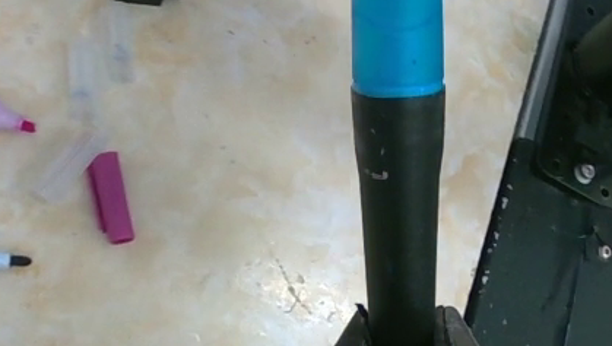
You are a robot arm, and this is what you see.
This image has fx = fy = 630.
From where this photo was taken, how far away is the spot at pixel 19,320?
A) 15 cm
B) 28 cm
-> B
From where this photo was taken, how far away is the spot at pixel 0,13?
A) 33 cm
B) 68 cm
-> A
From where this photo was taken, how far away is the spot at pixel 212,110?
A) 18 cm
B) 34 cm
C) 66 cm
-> B
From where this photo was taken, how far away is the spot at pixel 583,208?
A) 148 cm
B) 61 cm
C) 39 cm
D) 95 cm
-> C
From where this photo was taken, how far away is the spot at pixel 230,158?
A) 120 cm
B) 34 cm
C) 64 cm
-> B
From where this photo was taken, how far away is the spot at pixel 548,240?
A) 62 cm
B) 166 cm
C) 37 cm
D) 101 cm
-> C
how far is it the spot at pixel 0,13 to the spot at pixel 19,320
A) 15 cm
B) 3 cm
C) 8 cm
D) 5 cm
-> A
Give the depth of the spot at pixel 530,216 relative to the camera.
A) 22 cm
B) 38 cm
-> B
